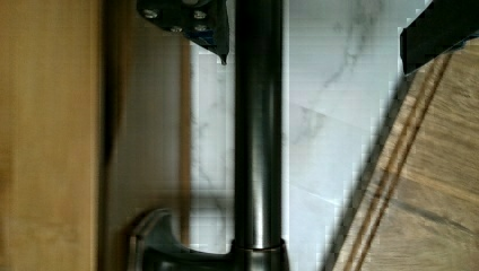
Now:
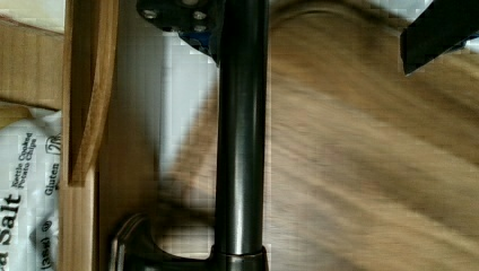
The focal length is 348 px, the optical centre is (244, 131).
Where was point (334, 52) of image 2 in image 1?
out of view
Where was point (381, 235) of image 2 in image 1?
out of view
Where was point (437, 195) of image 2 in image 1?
out of view
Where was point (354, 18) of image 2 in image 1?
out of view
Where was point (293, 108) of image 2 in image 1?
out of view
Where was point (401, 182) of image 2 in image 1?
out of view
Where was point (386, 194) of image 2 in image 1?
out of view
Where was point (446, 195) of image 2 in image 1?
out of view
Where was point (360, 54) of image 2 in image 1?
out of view
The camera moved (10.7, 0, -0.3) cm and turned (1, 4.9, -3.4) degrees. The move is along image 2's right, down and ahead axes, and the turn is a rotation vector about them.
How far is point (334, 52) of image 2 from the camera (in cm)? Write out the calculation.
Same point in image 1: out of view, so can't triangulate
Depth by eye ≈ 22.4 cm
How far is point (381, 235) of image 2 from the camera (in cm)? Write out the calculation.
Same point in image 1: out of view, so can't triangulate
Depth by eye ≈ 22.2 cm
